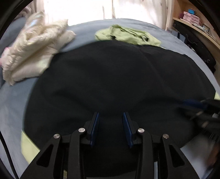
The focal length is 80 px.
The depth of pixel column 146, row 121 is 4.1 inches.
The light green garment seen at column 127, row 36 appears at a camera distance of 10.2 inches.
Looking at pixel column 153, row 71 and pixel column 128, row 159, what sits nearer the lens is pixel column 128, row 159.
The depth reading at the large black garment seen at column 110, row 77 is 5.5 inches.
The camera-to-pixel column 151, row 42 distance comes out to 9.7 inches.
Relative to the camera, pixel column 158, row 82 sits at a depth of 5.3 inches.
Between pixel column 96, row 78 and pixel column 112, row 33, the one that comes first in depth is pixel column 96, row 78.
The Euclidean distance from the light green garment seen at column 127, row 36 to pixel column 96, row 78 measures 9.5 inches.
